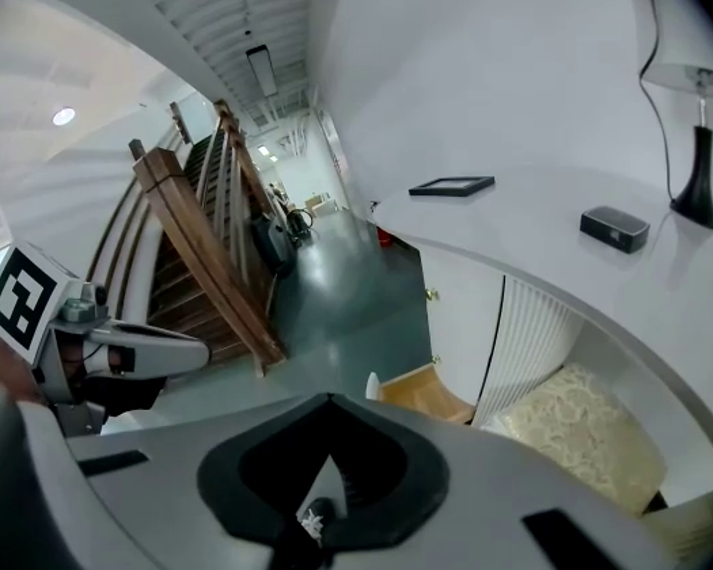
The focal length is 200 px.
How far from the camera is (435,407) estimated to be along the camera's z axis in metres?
0.674

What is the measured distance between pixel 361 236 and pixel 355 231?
0.352 m

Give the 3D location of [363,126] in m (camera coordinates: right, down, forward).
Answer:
(0.090, -1.430, 1.632)

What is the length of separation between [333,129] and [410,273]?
2.407m

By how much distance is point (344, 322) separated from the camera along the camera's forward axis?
137.9 centimetres

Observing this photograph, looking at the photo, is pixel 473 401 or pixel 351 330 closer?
pixel 473 401

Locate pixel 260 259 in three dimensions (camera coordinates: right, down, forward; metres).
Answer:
(-0.971, -0.266, 1.945)

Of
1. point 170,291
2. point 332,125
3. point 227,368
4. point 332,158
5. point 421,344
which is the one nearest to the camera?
point 421,344

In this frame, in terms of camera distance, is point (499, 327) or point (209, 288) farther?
point (209, 288)

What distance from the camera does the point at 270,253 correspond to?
216.6 centimetres

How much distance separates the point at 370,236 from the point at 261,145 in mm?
3339

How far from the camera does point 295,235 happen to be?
3554 mm

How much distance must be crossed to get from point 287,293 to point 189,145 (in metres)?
4.468

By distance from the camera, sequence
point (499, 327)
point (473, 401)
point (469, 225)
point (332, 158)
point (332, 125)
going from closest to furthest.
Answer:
point (469, 225) → point (499, 327) → point (473, 401) → point (332, 125) → point (332, 158)

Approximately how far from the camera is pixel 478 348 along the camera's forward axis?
1.238 ft

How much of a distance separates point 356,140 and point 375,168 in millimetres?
460

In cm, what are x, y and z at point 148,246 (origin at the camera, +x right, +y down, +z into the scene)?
(-243.8, -51.3, 173.4)

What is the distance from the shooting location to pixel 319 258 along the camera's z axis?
2518mm

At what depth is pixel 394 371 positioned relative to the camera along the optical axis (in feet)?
3.146

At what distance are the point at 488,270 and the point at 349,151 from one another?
103.97 inches

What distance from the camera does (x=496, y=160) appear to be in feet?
2.111

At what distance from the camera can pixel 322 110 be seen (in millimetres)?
2583

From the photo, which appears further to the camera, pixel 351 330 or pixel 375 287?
pixel 375 287
